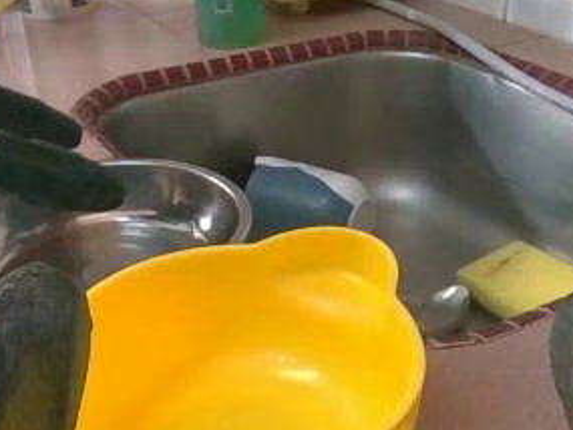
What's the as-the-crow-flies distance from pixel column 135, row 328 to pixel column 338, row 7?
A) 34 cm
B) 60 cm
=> B)
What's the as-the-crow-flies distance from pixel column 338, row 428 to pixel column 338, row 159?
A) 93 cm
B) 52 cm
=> B)
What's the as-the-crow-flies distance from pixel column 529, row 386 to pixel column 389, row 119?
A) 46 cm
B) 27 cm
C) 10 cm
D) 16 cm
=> A)
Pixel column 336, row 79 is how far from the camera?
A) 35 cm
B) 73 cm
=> B)
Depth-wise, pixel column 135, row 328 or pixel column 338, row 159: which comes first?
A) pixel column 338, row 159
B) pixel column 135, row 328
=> B)
